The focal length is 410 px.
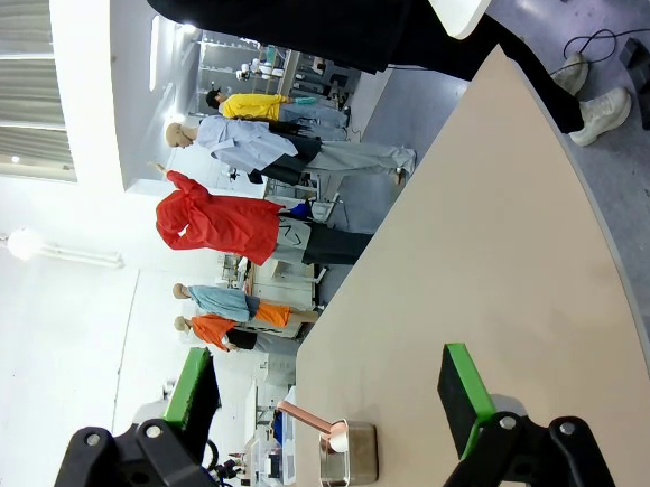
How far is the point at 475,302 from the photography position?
45.3cm

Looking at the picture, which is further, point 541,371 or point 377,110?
point 377,110

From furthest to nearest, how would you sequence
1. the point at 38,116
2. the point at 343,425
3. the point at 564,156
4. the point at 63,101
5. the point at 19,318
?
the point at 19,318
the point at 38,116
the point at 63,101
the point at 343,425
the point at 564,156

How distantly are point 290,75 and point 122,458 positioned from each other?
4841mm

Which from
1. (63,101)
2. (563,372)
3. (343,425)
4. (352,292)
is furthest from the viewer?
(63,101)

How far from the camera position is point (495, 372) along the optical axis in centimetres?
39.3

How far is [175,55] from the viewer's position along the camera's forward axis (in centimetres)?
451.5

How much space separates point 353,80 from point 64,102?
10.986 feet

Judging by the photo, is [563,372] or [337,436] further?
[337,436]

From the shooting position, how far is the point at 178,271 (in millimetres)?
5599

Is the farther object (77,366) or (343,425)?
(77,366)

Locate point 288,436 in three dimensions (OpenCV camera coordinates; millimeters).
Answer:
(-217, 1120, 2174)

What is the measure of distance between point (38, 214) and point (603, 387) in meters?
6.133

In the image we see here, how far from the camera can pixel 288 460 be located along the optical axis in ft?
6.794

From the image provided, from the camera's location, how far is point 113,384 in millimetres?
4526

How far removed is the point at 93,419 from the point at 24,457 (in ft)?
3.784

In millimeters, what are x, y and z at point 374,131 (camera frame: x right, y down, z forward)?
(461, -1046, 3669)

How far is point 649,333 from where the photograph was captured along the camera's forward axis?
88.4 centimetres

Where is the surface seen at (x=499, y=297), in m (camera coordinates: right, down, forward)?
(0.189, 0.058, 0.411)

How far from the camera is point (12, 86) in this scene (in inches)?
133.94

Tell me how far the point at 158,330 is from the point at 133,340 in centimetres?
37.9

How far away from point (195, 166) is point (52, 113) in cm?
206.2

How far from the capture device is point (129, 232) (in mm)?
5080
